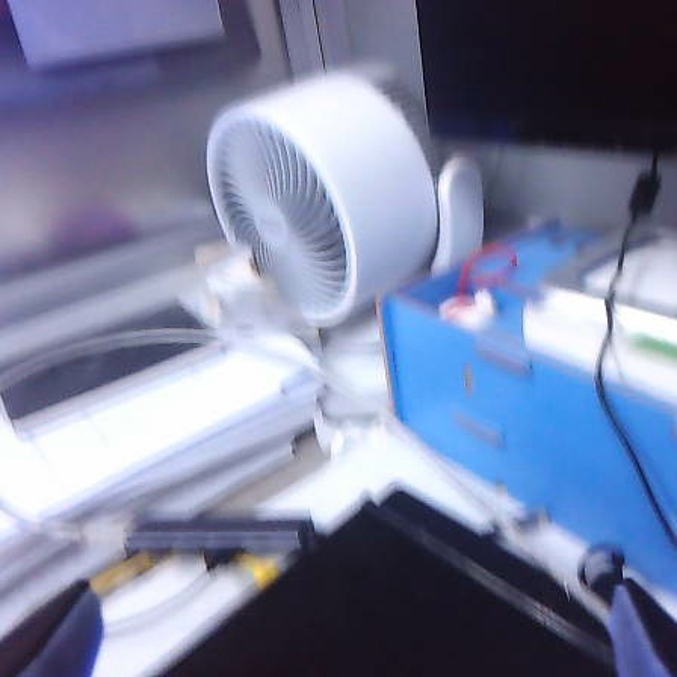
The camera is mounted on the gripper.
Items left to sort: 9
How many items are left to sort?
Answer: 9 items
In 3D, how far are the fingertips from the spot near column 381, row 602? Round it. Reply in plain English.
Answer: Straight-line range from the fingertips to the spot near column 381, row 602: 28 centimetres.
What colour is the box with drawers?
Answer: Blue
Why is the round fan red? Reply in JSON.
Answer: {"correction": "The round fan is white, not red."}
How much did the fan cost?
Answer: The photo can't show what the fan cost.
